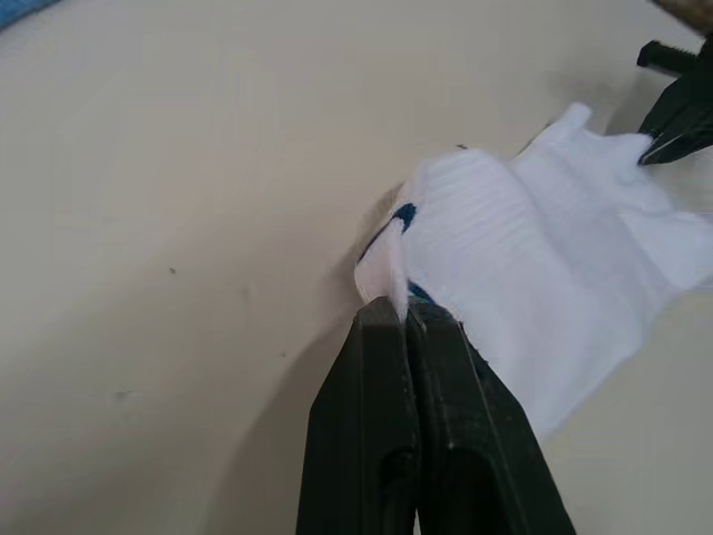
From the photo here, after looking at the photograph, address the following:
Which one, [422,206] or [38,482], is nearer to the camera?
[38,482]

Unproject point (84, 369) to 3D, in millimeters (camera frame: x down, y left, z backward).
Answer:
(18, 49, -79)

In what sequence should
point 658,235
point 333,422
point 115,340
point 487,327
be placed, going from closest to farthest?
point 333,422 → point 115,340 → point 487,327 → point 658,235

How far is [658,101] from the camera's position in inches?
8.49

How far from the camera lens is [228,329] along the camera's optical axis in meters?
0.093

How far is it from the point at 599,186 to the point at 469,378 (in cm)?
16.3

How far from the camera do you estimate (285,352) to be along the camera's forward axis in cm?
9.5

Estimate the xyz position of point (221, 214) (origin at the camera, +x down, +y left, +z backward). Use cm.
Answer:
(-1.3, 3.4, -10.9)

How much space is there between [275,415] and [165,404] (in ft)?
0.067

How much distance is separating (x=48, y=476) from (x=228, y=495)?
0.028m

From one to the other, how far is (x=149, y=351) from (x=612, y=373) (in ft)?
0.401

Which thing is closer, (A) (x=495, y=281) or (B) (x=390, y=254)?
(B) (x=390, y=254)

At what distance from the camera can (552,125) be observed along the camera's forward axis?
20.7 cm

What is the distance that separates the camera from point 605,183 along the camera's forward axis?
19.5 centimetres

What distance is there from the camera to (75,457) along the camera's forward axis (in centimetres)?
7.1

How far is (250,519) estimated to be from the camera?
7.5cm

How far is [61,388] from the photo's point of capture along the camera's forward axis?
0.076m

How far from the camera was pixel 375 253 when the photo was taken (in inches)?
4.19

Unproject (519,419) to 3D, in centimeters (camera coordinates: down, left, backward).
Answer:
(2.2, -2.3, -6.3)

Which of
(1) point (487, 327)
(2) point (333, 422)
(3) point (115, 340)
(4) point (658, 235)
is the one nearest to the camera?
(2) point (333, 422)

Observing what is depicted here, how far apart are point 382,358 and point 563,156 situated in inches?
6.48

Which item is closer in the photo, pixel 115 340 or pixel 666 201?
pixel 115 340
